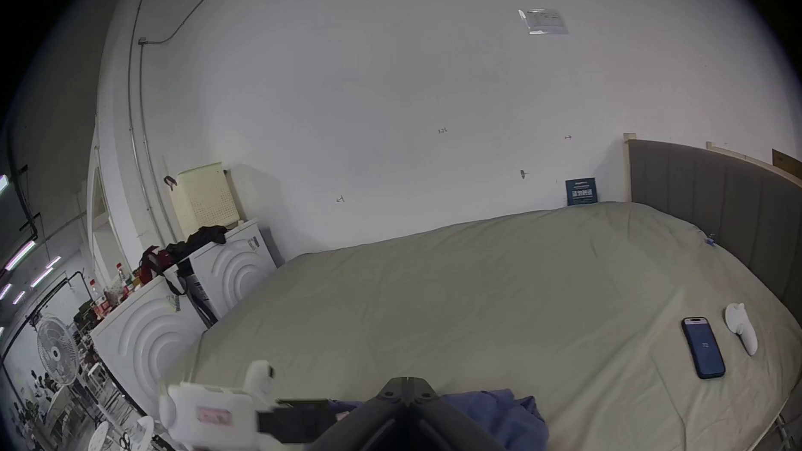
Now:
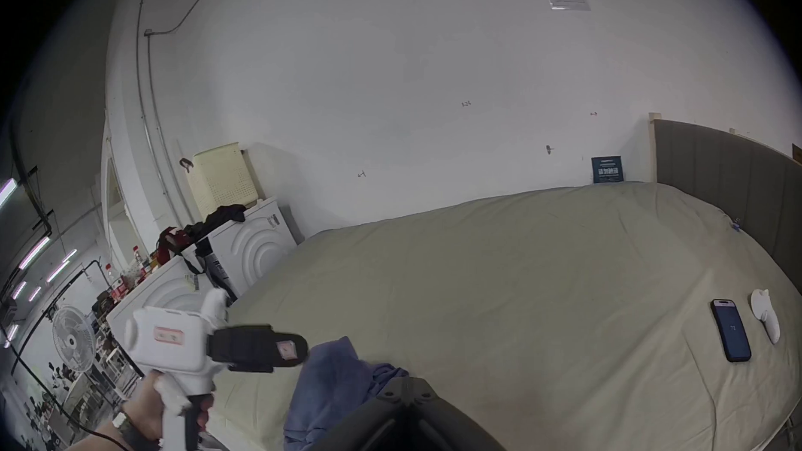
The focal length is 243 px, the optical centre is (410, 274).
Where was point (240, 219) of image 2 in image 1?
[221, 240]
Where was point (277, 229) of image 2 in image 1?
[257, 251]
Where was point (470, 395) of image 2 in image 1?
hidden
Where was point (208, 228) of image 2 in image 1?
[190, 248]
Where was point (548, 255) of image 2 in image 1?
[518, 280]
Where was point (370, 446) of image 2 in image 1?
on the gripper
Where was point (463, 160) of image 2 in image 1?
[439, 185]
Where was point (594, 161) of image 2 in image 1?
[568, 183]
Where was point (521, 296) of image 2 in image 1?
[490, 322]
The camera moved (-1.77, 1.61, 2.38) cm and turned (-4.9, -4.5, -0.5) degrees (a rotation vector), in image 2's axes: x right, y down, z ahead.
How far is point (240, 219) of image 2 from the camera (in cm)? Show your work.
Match in image 1: (221, 240)
Lens distortion: too large to triangulate
Depth by eye ≈ 109.2 cm
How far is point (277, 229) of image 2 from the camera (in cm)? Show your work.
Match in image 1: (257, 251)
Lens distortion: too large to triangulate
Depth by eye ≈ 136.4 cm
